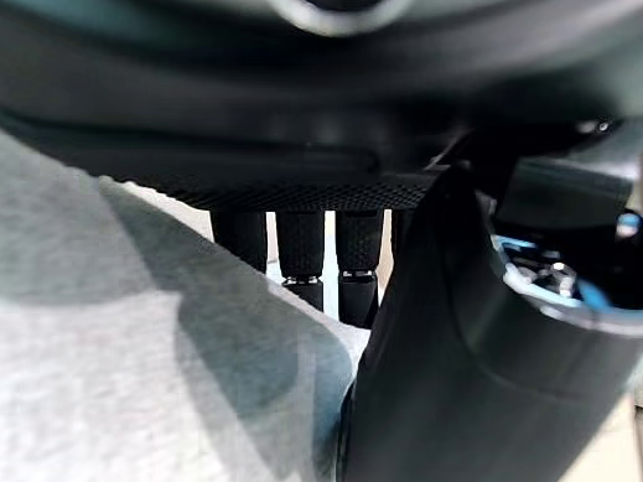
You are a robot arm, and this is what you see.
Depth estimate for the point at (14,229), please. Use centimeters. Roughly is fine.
about 7 cm
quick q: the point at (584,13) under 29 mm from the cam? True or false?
false
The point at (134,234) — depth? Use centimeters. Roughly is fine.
about 8 cm
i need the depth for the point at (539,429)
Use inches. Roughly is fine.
about 2 in
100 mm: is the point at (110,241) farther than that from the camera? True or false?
false
